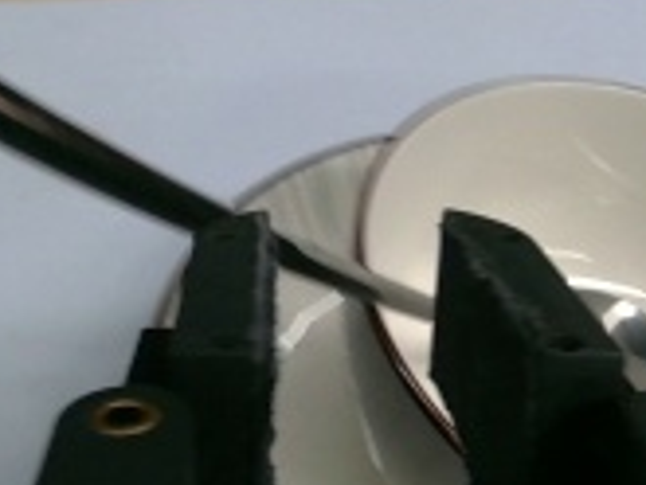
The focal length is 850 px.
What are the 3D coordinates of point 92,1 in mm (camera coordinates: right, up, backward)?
(-84, 87, -302)

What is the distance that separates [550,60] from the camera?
13.10 inches

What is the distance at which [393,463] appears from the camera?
5.62 inches

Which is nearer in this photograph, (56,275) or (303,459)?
(303,459)

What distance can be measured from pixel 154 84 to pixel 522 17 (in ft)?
0.514

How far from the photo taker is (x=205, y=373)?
2.97 inches

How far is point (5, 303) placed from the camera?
0.214 m

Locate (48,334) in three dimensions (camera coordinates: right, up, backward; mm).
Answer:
(-69, -23, -211)

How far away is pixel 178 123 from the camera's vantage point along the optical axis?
27.0 cm

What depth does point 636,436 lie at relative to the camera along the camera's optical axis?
0.069 metres

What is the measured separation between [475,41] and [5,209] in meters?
0.188

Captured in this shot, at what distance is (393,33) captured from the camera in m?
0.321

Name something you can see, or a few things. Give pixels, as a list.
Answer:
- spoon (99,162)

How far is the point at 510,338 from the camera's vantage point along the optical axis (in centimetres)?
8.0

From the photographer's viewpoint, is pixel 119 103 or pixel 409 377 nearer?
pixel 409 377

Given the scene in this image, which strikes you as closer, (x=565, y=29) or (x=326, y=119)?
(x=326, y=119)

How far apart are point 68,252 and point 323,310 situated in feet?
0.235

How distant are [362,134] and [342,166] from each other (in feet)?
0.203
